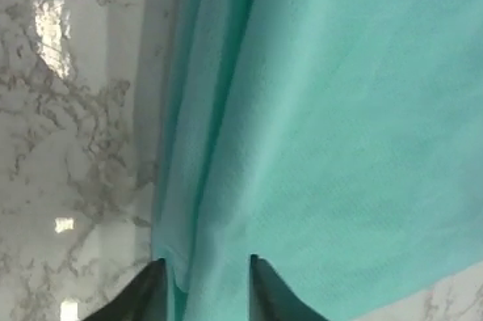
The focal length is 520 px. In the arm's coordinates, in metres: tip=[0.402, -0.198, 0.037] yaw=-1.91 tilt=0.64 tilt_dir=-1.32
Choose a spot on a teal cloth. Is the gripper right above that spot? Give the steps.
Teal cloth: at (389, 49)
Going straight down, the gripper lands at: (173, 237)
Error right in the image ≈ 0.082 m
Error up in the image ≈ 0.049 m
Image right, in the arm's axes = (cos(yaw), sin(yaw)) = (cos(-1.91), sin(-1.91)) = (-0.333, -0.943)
Image up, in the arm's axes = (-sin(yaw), cos(yaw)) = (0.943, -0.333)
Move = error right × image right + error up × image up = 0.082 × (-0.333, -0.943) + 0.049 × (0.943, -0.333) = (0.019, -0.094) m
Target = tip + move = (0.402, -0.198) + (0.019, -0.094) = (0.421, -0.292) m
Length of the move = √(0.019² + (-0.094)²) = 0.096 m
Lined up (within 0.02 m)? 0.096 ≥ 0.02, so no
